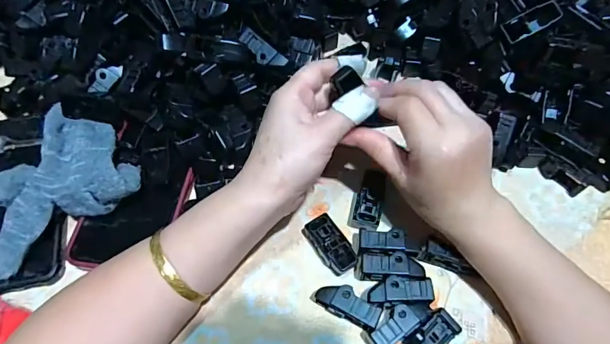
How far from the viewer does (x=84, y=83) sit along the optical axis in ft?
1.201

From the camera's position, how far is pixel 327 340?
0.299 meters

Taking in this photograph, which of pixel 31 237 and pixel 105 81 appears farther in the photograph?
pixel 105 81

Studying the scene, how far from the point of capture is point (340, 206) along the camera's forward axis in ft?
1.159

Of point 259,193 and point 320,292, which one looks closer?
point 259,193

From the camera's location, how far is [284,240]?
33.8 centimetres

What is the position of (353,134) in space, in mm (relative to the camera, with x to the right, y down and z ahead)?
(35, -27, 290)

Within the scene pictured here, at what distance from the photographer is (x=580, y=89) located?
0.366 metres

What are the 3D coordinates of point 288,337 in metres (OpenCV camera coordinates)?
(-0.012, 0.122, 0.300)

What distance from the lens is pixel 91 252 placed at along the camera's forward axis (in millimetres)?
319

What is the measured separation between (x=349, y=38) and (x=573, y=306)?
1.104ft

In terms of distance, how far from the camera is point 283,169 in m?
0.256

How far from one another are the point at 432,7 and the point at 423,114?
0.196 metres

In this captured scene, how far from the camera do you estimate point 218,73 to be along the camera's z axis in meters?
0.344

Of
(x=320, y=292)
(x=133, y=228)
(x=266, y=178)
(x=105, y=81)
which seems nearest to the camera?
(x=266, y=178)

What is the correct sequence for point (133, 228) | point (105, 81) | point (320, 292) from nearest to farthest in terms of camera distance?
point (320, 292)
point (133, 228)
point (105, 81)

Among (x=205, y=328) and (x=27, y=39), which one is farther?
(x=27, y=39)

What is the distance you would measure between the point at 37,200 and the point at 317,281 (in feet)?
0.728

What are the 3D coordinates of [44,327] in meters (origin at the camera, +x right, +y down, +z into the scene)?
(-0.161, 0.096, 0.256)

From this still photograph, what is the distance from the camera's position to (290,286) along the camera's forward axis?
319 millimetres

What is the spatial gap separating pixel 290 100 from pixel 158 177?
0.496ft

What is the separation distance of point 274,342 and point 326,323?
0.133 feet

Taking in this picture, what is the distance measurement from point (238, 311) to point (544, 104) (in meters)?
0.328
